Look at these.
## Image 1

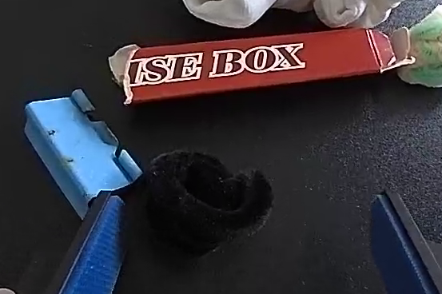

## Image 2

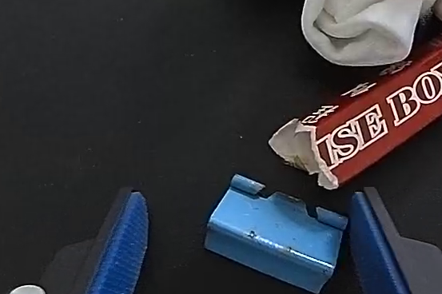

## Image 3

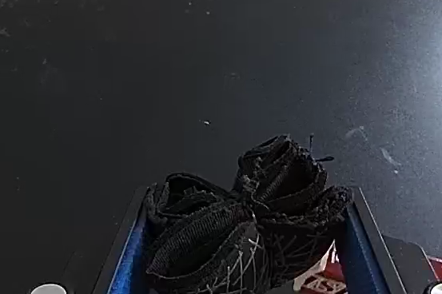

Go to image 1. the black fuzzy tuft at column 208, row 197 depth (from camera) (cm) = 11.9
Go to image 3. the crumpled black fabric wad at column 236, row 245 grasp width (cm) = 3.2
